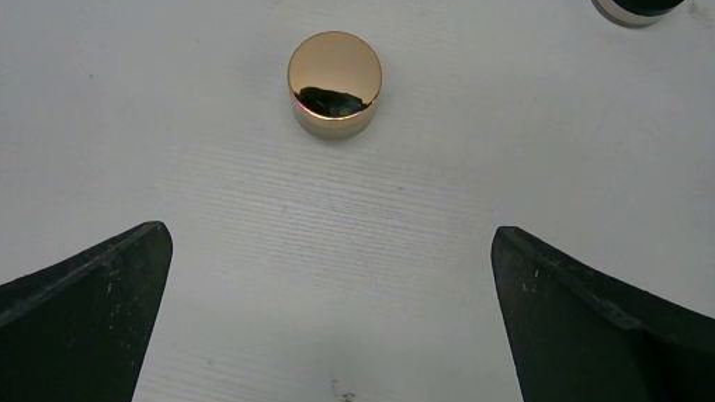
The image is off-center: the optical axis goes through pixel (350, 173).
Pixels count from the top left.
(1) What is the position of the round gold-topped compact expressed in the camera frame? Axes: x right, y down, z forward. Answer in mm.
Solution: (-10, -59, 314)
